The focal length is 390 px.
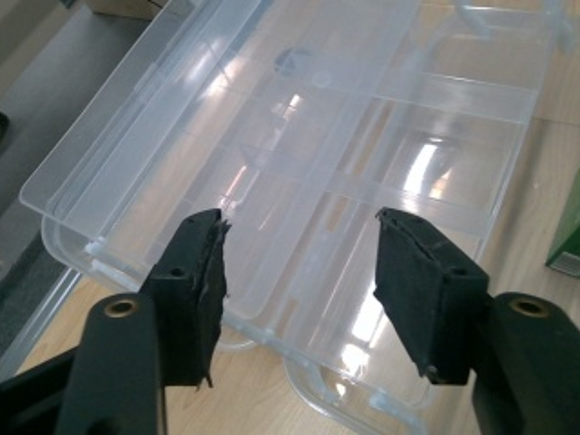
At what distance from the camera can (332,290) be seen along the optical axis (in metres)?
0.350

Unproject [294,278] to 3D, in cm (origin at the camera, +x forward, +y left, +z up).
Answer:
(36.1, -0.3, -5.5)

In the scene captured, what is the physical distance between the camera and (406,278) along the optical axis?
0.088 metres

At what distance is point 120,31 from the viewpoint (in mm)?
1646

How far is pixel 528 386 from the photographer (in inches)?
2.22

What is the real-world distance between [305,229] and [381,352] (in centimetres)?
12.8

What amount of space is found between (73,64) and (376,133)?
1.681 meters

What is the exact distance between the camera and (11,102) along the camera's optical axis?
159.6cm

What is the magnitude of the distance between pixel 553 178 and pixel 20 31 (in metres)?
1.365

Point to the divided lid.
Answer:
(312, 116)

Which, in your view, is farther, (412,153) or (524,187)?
(412,153)

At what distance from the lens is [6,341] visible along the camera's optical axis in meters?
1.089

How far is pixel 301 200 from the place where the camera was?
0.390 m

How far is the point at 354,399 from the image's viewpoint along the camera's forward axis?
0.308 m

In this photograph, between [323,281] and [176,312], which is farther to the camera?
[323,281]

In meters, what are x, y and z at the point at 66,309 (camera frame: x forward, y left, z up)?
(0.398, 0.236, -0.097)

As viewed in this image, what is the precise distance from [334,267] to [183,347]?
291mm

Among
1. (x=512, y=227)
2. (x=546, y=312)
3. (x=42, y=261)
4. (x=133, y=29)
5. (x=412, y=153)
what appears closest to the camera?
(x=546, y=312)
